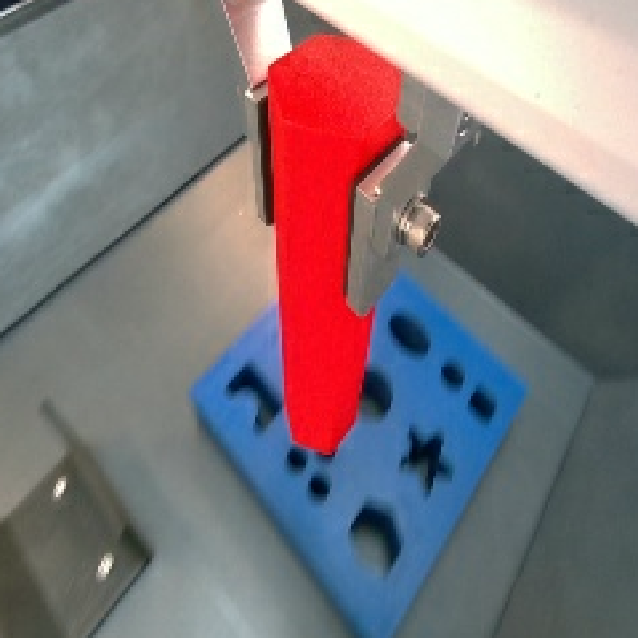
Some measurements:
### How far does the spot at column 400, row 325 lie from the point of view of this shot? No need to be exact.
about 44 centimetres

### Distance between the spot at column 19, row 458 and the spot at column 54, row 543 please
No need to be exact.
about 8 centimetres

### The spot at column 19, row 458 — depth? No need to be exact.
about 40 centimetres

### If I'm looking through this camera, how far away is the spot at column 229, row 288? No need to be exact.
about 49 centimetres

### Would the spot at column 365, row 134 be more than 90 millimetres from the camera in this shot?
yep

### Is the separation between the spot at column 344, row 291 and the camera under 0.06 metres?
nope

